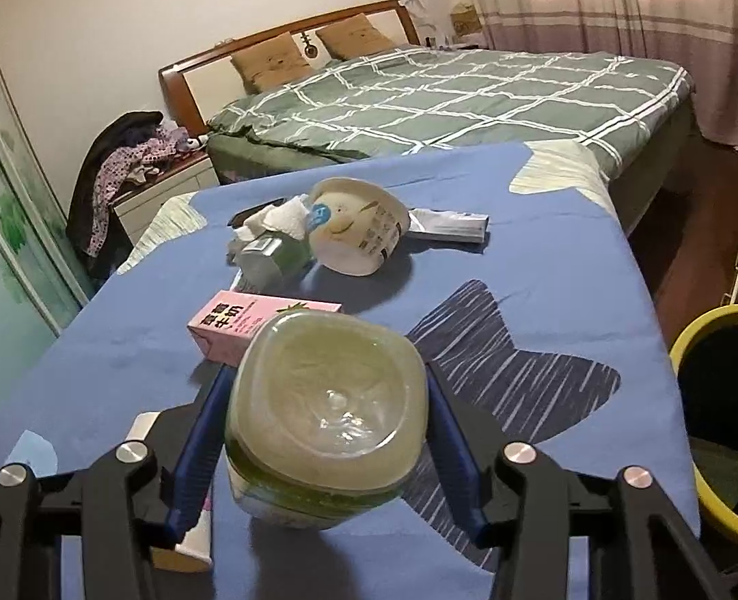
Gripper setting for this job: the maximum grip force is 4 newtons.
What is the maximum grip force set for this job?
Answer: The maximum grip force is 4 newtons.
Which one's further back, the spot at column 326, row 423 or the spot at pixel column 407, row 161?
Answer: Between the spot at pixel column 407, row 161 and the spot at column 326, row 423, the one that lies farther from the camera is the spot at pixel column 407, row 161.
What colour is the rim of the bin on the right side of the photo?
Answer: Yellow
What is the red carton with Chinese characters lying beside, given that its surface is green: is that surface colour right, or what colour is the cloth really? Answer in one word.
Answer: Blue
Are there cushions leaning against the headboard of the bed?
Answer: Yes, two brown cushions are leaning against the headboard.
